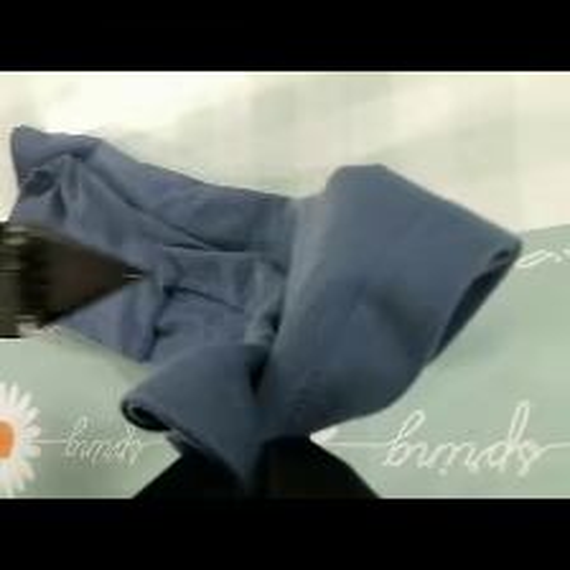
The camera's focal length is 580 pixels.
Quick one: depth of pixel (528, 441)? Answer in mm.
357 millimeters or so.
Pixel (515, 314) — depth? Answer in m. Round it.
The camera is 0.37 meters from pixel (515, 314).
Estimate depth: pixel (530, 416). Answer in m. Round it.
0.36 meters or so.
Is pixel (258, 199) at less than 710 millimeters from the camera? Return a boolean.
true
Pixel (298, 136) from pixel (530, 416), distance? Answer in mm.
~265 millimeters
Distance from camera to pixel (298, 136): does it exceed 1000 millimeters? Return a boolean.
false
